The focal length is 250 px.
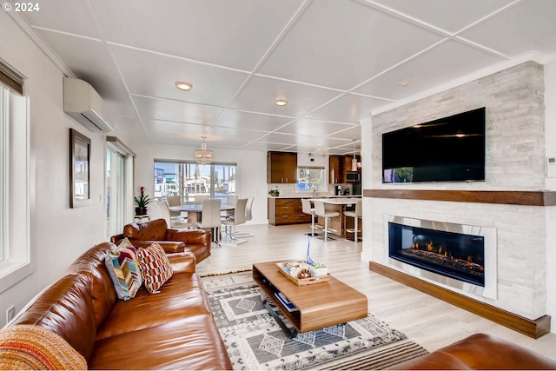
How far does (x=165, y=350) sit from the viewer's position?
127 cm

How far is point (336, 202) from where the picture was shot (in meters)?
5.90

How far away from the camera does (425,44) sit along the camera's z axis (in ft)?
6.55

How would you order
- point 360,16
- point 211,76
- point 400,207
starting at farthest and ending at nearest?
point 400,207
point 211,76
point 360,16

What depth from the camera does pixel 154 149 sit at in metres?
6.95

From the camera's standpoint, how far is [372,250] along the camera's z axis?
12.7 ft

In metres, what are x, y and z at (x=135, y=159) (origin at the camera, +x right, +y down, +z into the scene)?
(-3.90, -0.71, 6.73)

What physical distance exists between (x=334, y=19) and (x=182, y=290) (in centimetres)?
235

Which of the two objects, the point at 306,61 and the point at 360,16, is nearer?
the point at 360,16

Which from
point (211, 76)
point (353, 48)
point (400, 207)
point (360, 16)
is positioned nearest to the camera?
point (360, 16)

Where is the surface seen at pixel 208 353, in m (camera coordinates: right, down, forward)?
(-0.35, 0.84, 1.24)

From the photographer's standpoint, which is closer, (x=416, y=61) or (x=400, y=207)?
(x=416, y=61)

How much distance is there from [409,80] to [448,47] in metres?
0.65

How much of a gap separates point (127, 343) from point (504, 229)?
316 cm

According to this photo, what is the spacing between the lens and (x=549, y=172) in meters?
2.14

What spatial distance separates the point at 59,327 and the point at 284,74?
8.19 ft

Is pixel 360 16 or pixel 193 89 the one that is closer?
pixel 360 16

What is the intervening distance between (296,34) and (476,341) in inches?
89.8

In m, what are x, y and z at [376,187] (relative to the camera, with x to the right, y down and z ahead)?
(1.53, 0.03, 3.83)

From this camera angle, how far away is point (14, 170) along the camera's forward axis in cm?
180

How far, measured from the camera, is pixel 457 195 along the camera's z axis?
267 centimetres

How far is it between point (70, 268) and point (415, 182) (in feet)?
11.7

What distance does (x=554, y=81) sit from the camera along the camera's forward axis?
2176 mm
